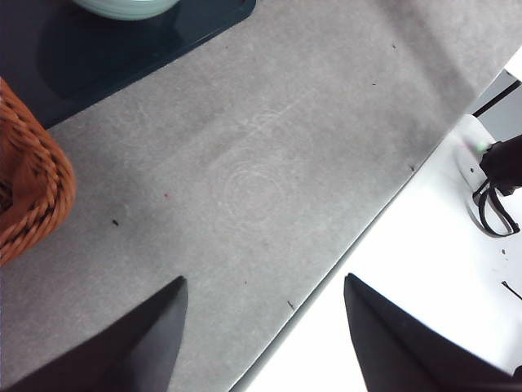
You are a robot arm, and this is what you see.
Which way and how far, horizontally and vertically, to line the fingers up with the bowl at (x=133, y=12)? left: 10.5 centimetres, up: 10.3 centimetres
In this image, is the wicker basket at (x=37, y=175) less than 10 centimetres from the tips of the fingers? no
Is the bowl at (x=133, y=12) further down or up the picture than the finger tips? up
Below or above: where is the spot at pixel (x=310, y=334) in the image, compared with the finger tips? below
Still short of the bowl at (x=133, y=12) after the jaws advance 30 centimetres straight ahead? no
